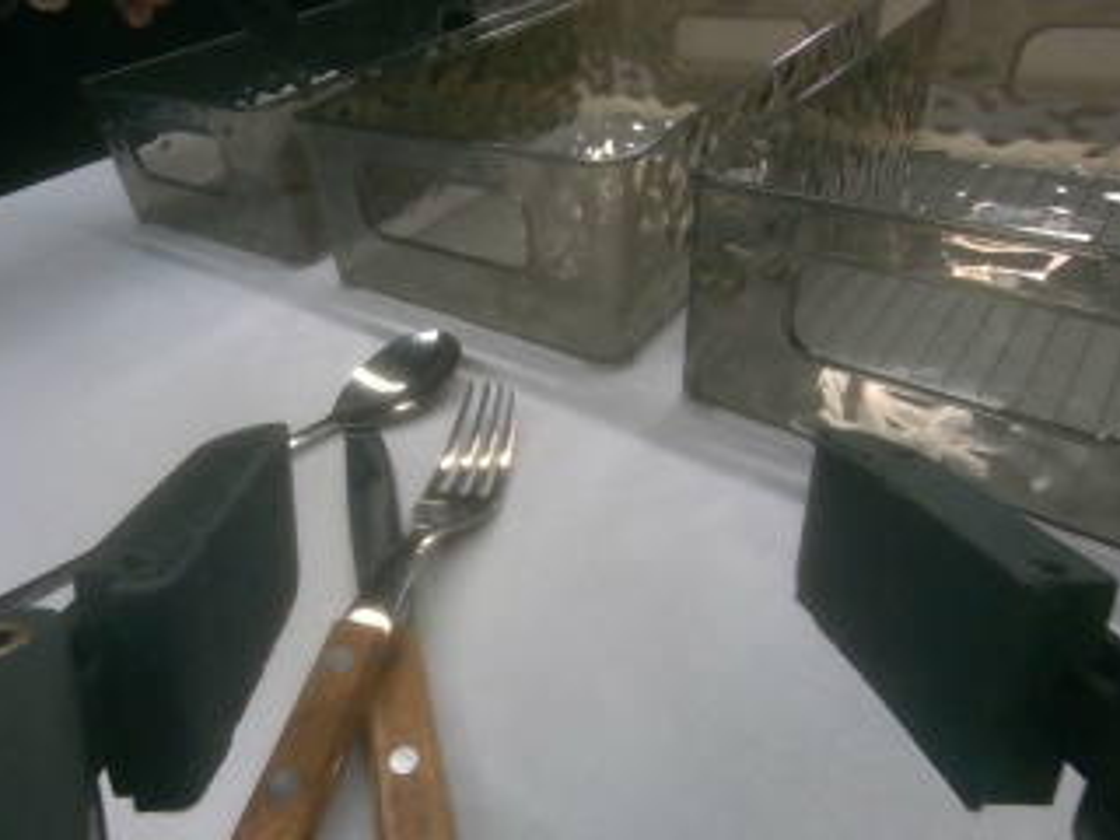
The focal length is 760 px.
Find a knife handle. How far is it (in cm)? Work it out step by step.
Pixel: (404, 764)
Edge pixels: (368, 738), (434, 730)
Size in pixels = sqrt((434 - 368)^2 + (738 - 730)^2) = 66 px
Physical size: about 1.4 cm
Depth = focal length * physical size / size in pixels = 760 * 1.4 / 66 = 16.1 cm
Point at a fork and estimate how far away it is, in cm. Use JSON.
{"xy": [456, 505], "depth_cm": 22.4}
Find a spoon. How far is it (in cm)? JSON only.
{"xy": [400, 379], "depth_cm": 27.2}
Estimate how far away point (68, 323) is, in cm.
35.1
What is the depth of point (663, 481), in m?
0.228
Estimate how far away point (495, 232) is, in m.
0.308
